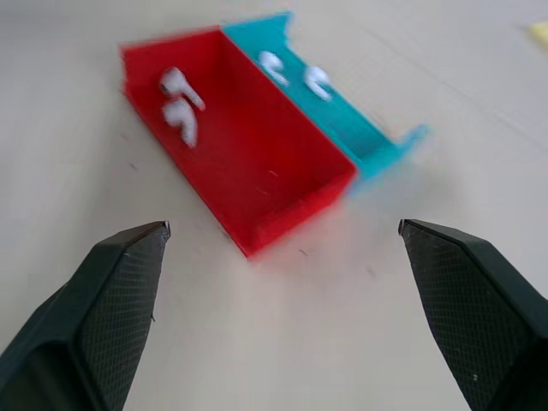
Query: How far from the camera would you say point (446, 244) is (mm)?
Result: 79
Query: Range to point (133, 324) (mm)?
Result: 75
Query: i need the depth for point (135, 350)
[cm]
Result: 7.7
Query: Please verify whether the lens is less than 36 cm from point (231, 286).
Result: Yes
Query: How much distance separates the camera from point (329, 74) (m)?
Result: 0.357
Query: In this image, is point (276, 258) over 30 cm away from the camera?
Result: No
